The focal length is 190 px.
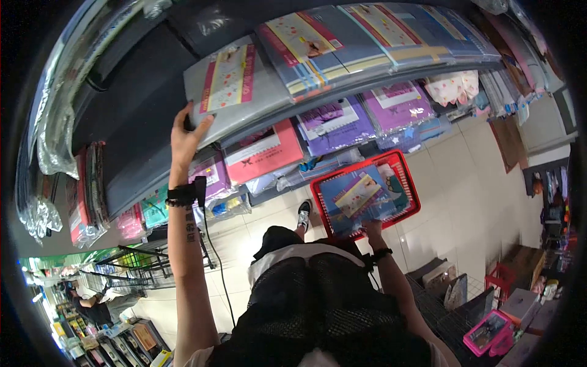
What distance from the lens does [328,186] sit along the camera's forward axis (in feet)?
2.78

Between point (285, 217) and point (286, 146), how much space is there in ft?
3.15

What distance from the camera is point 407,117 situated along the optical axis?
60.8 cm

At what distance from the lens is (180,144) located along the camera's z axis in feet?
1.10

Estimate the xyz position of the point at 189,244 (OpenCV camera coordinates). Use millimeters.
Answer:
(-240, 134, 356)

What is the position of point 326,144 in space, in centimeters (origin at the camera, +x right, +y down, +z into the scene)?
(10.3, -14.1, 64.6)

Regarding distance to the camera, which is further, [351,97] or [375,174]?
[375,174]

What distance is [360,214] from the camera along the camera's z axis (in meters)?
0.76

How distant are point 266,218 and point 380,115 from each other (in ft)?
4.05

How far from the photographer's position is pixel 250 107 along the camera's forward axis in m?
0.36

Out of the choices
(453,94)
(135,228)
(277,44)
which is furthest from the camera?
(135,228)

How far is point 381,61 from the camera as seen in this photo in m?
0.32

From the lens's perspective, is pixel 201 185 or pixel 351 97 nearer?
pixel 201 185

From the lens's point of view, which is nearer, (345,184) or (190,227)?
(190,227)

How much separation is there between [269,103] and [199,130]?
0.16m

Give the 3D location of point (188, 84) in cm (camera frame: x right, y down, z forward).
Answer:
(-29.8, -27.5, 39.9)

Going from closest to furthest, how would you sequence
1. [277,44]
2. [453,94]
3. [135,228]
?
[277,44] < [453,94] < [135,228]

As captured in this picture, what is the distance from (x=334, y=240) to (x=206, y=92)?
75.7 centimetres

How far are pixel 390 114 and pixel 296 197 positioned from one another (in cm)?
106.9

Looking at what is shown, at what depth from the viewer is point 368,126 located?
647 millimetres

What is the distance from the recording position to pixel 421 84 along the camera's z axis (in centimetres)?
69.3

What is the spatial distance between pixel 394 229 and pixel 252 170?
1.31 m

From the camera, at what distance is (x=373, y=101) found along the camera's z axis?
0.61 metres
